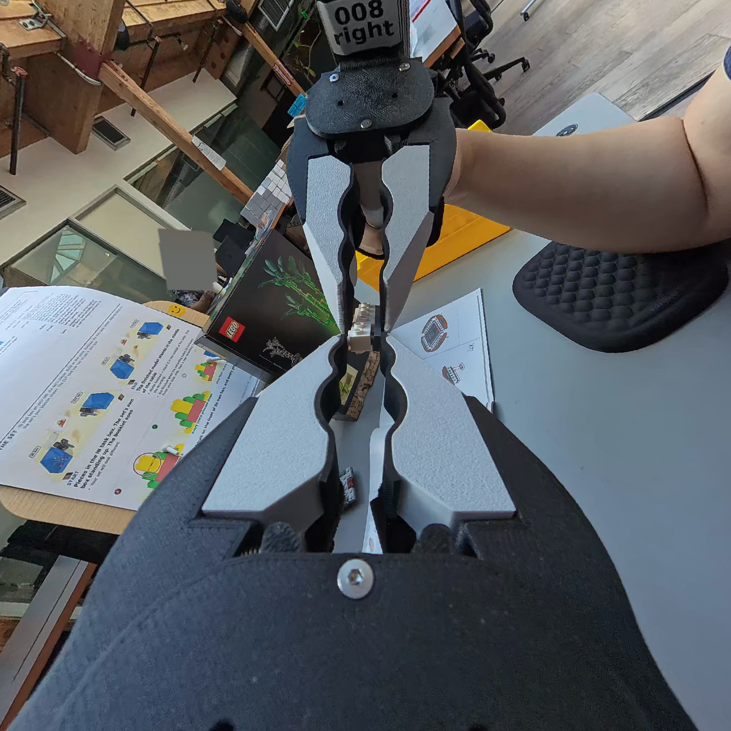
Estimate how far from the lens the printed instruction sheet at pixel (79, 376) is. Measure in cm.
41

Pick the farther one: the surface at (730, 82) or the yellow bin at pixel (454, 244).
yellow bin at pixel (454, 244)

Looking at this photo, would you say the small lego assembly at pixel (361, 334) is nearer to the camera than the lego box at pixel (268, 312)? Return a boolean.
True

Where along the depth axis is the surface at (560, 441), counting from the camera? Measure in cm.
29

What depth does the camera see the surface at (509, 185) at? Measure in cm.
26

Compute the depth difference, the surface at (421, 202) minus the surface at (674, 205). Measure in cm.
-10

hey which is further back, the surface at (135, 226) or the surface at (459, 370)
surface at (135, 226)

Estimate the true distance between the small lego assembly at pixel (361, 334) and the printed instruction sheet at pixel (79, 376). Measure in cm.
47

